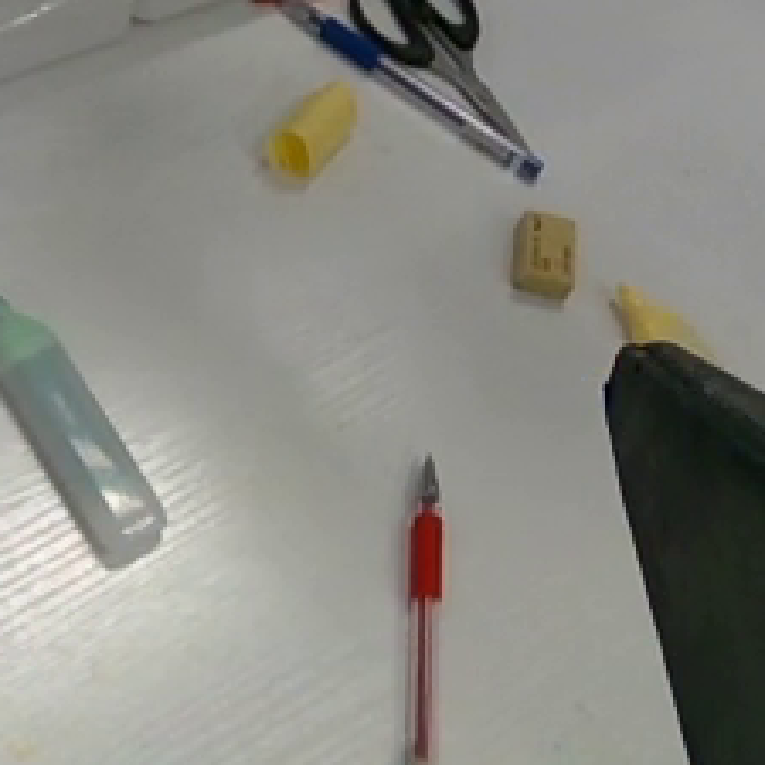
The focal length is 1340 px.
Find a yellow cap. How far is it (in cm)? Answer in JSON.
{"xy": [314, 124], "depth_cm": 53.1}
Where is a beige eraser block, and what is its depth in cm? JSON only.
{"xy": [545, 256], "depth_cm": 52.8}
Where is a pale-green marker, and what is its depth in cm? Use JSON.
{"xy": [76, 426], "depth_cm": 44.1}
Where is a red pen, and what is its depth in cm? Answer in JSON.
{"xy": [423, 664], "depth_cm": 43.0}
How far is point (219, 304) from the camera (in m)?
0.494
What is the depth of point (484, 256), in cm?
53.5
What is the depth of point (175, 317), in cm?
48.7
